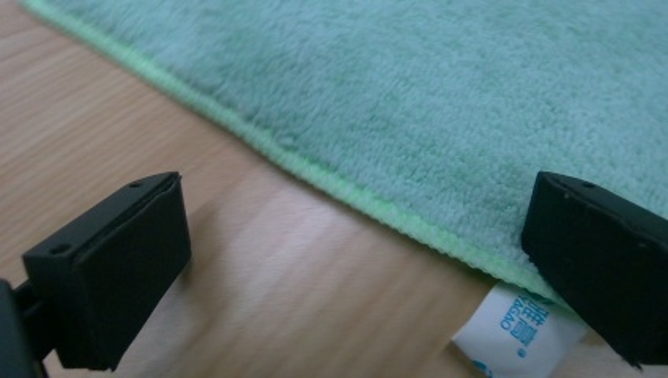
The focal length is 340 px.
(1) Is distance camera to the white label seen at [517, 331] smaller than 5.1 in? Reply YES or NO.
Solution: YES
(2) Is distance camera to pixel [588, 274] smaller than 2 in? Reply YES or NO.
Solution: NO
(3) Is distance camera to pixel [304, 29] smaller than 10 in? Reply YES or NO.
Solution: YES
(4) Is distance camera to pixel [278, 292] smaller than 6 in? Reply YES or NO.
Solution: YES
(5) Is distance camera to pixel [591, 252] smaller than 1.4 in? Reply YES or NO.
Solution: NO
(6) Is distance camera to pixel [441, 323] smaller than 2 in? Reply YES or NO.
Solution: NO
